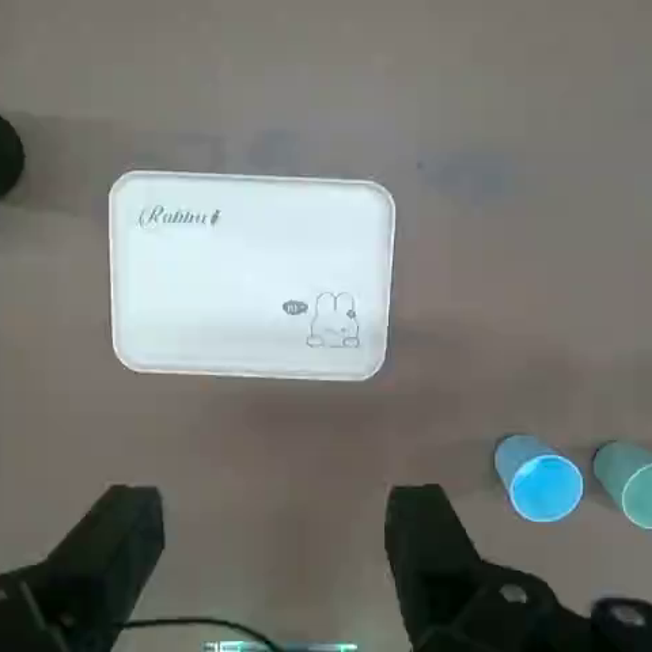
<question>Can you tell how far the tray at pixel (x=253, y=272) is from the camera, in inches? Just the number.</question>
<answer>23.0</answer>
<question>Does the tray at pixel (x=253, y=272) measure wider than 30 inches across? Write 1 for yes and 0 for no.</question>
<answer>0</answer>
